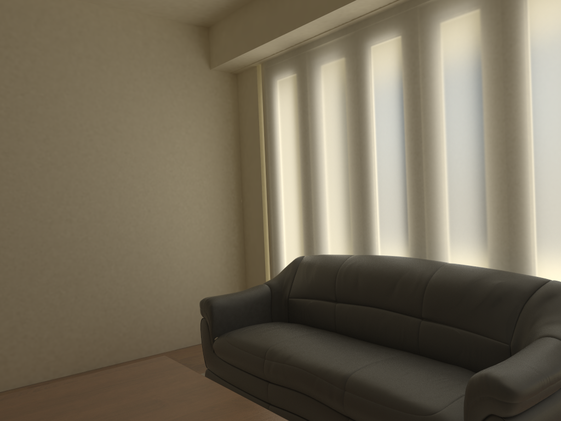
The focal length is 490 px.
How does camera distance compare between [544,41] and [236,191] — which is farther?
[236,191]

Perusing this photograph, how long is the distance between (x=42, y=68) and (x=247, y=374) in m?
2.78

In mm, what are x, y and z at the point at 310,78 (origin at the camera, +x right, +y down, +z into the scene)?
(248, -1081, 3969)

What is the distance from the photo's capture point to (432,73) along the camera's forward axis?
3.07 m

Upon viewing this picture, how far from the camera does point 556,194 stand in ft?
8.27

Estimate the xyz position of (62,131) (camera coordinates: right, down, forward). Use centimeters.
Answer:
(-172, -62, 385)

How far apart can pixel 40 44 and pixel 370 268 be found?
301 centimetres

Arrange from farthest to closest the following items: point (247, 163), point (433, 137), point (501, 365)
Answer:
point (247, 163) > point (433, 137) > point (501, 365)

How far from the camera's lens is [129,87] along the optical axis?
13.7 feet

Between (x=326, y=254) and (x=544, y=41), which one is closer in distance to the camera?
(x=544, y=41)

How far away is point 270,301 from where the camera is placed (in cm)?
367

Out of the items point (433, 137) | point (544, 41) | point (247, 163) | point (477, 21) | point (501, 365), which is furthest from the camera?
point (247, 163)

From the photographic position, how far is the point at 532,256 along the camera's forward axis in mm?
2633

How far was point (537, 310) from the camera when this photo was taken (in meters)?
2.29

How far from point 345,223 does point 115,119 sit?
6.96 feet

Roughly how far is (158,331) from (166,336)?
9 centimetres

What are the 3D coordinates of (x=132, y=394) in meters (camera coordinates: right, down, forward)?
(-0.66, 0.82, 2.16)

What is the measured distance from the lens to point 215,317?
3.37 m

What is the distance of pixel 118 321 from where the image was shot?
411cm

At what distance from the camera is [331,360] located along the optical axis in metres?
2.56

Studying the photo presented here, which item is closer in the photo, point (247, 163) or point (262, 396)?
point (262, 396)

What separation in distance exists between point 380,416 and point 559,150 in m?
1.61

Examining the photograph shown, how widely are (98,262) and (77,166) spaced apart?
0.80 meters
